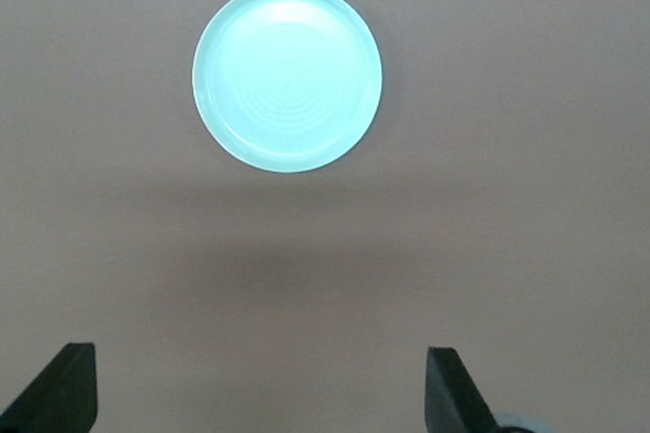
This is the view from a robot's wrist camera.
Query: How far must I push the gripper forward so the fingertips line up with the pale green plate at (286, 78)?
Options: 67 centimeters | 40 centimeters
Result: 40 centimeters
Query: Which direction along the image's vertical axis must the gripper shift to point at the pale green plate at (286, 78)?
Options: up | down
Result: up
